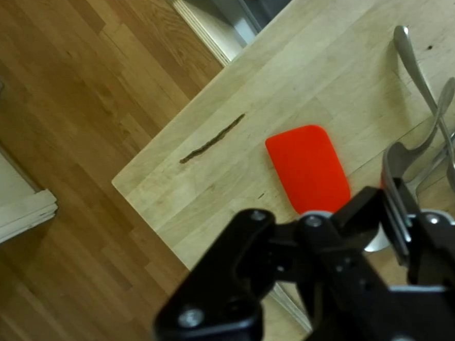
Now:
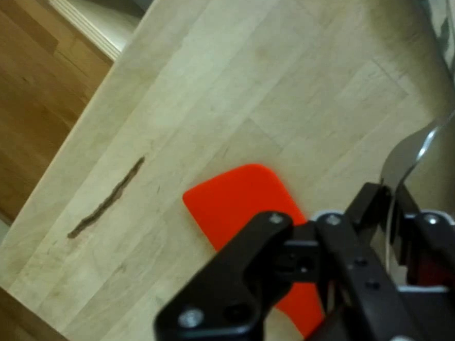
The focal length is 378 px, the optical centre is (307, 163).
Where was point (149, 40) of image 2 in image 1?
[264, 44]
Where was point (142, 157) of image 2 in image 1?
[243, 114]
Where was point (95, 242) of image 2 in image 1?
[197, 167]
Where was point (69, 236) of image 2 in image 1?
[181, 161]
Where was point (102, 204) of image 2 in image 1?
[209, 142]
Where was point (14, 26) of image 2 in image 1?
[70, 8]
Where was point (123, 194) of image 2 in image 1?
[225, 137]
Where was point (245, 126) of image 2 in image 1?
[312, 101]
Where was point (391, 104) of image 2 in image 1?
[401, 98]
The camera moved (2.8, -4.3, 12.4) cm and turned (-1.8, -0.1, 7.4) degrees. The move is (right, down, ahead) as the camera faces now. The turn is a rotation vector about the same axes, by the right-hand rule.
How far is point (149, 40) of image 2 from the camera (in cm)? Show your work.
Match in image 1: (264, 44)
Lens distortion: small
Corrected for the turn = (264, 44) rotated by (1.8, 0.1, -7.4) degrees = (248, 37)
Disparity in x = 248 - 149 = 99 px
Pixels from centre = 248 - 307 = -59 px
Depth = (focal length * move right - pixels from centre * move ahead) / disparity = (378 * 2.8 - (-59) * 12.4) / 99 = (1058.4 - (-731.6)) / 99 = 1790 / 99 = 18.1 cm
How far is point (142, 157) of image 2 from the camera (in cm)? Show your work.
Match in image 1: (243, 114)
Lens distortion: small
Corrected for the turn = (243, 114) rotated by (1.8, 0.1, -7.4) degrees = (237, 111)
Disparity in x = 237 - 142 = 95 px
Pixels from centre = 237 - 307 = -70 px
Depth = (focal length * move right - pixels from centre * move ahead) / disparity = (378 * 2.8 - (-70) * 12.4) / 95 = (1058.4 - (-868)) / 95 = 1926.4 / 95 = 20.3 cm
